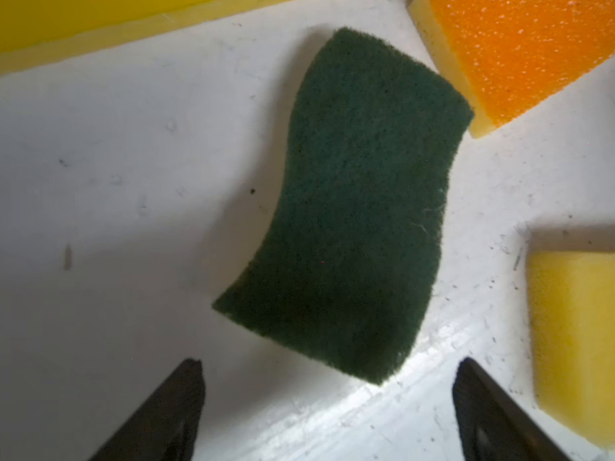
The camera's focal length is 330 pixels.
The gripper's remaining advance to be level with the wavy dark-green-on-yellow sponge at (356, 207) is 4.3 cm.
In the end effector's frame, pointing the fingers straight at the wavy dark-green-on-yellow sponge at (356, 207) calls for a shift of 1.1 cm right and 2.6 cm up.
